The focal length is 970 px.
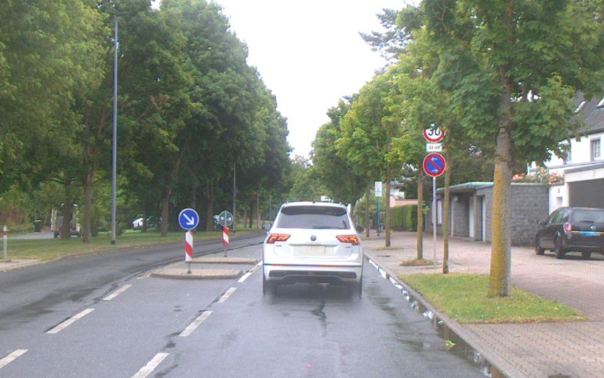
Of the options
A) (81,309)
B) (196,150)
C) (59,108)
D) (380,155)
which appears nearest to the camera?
(81,309)

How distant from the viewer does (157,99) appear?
41173 mm

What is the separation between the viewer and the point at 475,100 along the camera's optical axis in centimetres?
1495

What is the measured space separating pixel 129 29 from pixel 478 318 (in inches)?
1205

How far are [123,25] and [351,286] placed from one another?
24906 millimetres

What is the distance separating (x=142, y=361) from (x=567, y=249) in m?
21.1

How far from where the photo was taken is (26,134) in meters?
33.1

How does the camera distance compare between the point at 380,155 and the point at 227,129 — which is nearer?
the point at 380,155

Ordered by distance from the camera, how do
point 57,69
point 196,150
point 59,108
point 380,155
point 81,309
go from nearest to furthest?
point 81,309 → point 57,69 → point 59,108 → point 380,155 → point 196,150

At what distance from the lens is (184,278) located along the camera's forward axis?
2055 cm

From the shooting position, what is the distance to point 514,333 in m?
11.9

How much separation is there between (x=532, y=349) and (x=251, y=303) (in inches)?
228

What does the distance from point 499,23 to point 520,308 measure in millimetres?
4149

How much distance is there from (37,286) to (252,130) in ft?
133

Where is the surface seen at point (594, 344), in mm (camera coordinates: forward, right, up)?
(10807, 3274, -1652)

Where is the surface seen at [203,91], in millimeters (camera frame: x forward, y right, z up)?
(48452, -4923, 4633)

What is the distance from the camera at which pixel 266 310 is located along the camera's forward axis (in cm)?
1441

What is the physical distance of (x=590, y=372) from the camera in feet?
29.4

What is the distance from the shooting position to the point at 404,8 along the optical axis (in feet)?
54.8

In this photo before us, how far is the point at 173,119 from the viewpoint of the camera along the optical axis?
43.5 metres

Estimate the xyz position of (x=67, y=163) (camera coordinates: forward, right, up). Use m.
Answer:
(41.69, -10.10, 1.05)

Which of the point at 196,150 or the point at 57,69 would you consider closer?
the point at 57,69

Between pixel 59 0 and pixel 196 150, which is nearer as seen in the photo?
pixel 59 0
